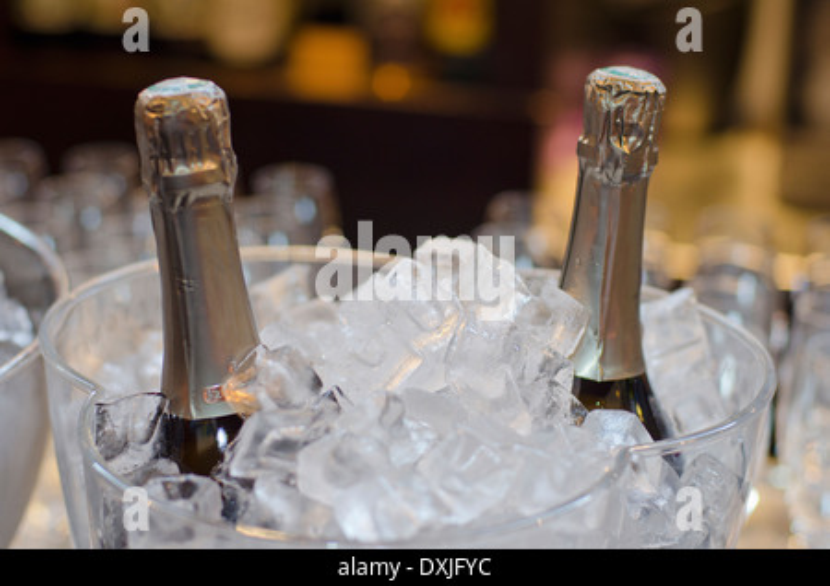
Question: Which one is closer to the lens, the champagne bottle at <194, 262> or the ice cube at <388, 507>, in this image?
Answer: the ice cube

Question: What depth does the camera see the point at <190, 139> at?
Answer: approx. 0.508 m

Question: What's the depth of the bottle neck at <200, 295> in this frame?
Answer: approx. 0.553 m

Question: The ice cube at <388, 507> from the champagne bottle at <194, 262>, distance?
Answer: approx. 0.133 m

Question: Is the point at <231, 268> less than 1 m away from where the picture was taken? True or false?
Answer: true

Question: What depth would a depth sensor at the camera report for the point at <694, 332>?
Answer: approx. 0.631 m

